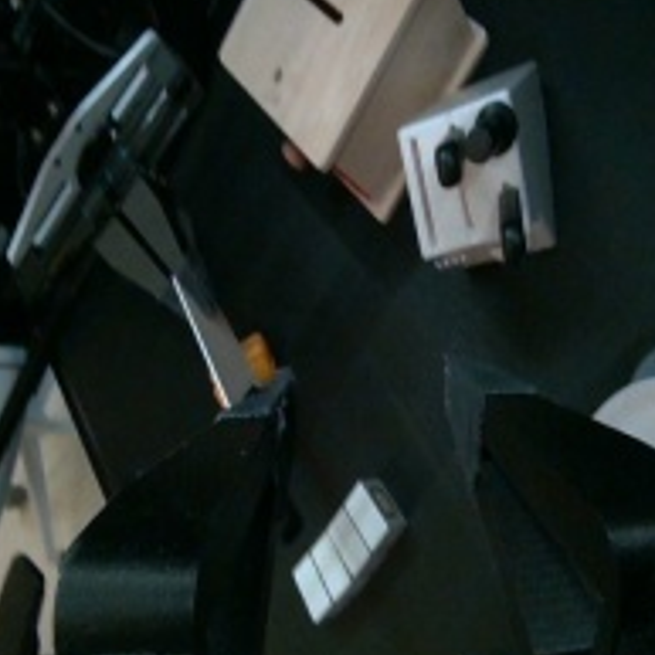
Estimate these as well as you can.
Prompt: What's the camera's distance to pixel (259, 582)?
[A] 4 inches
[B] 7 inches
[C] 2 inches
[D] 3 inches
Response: A

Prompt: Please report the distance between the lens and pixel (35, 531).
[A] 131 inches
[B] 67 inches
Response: B

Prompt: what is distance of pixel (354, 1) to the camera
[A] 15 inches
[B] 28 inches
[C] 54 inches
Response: A

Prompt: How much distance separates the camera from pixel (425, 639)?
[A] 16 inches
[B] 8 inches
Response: A

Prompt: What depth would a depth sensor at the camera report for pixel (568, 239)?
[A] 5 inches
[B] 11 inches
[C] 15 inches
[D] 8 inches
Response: C

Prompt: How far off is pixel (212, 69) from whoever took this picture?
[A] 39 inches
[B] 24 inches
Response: B

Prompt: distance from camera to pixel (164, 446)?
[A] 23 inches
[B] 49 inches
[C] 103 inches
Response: A

